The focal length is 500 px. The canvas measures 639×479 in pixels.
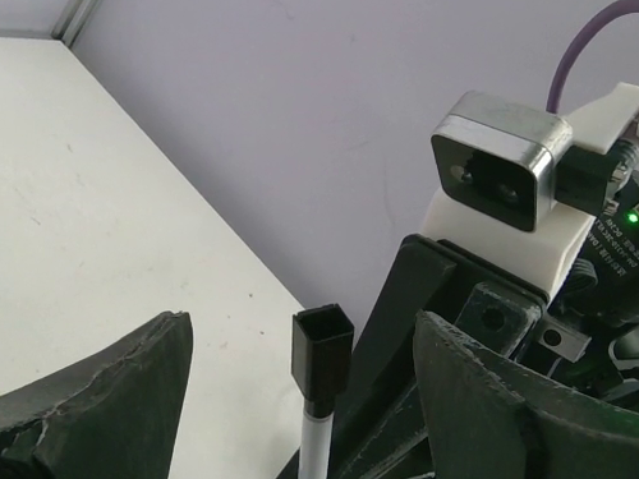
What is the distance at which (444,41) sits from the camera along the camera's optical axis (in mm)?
649

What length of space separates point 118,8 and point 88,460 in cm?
87.6

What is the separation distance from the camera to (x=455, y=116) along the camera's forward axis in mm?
176

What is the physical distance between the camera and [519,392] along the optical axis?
0.279 feet

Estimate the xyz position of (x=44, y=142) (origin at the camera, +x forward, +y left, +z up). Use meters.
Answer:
(0.624, 0.349, 0.123)

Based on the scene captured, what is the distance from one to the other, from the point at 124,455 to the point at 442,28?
0.663 metres

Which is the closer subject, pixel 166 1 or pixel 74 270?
pixel 74 270

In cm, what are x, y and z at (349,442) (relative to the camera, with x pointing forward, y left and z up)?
(17.6, -1.1, -7.3)

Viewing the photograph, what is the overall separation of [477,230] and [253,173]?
628 mm

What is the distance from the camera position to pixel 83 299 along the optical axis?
52.1 cm

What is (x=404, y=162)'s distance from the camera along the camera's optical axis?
71.1 centimetres

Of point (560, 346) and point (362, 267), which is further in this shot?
point (362, 267)

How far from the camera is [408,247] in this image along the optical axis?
7.73 inches

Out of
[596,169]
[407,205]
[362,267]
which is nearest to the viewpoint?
[596,169]

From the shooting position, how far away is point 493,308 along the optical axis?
0.174 meters

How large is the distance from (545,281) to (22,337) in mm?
449

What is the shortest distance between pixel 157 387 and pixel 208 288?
0.578 m

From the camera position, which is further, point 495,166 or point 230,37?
point 230,37

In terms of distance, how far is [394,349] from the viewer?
0.187m

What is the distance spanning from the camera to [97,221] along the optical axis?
23.87 inches

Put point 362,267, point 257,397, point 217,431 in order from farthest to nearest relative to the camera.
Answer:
point 362,267
point 257,397
point 217,431

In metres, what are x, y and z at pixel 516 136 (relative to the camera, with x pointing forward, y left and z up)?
(0.165, -0.064, 0.033)

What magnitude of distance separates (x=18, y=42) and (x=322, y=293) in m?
0.586
